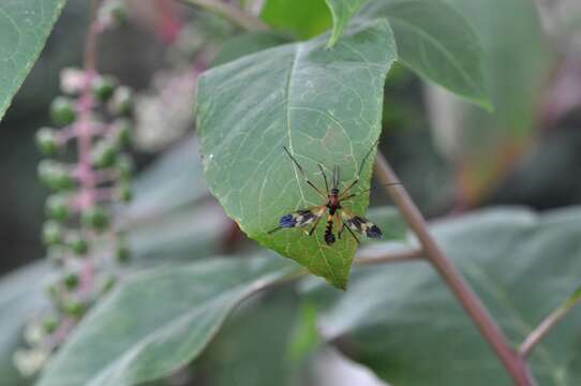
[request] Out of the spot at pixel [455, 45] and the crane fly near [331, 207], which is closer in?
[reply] crane fly near [331, 207]
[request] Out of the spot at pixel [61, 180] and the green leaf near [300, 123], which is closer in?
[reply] green leaf near [300, 123]
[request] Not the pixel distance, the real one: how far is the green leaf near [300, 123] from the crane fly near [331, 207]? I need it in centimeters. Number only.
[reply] 2.2
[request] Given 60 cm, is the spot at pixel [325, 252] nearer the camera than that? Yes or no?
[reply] Yes.
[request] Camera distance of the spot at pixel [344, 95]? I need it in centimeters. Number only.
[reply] 33.8
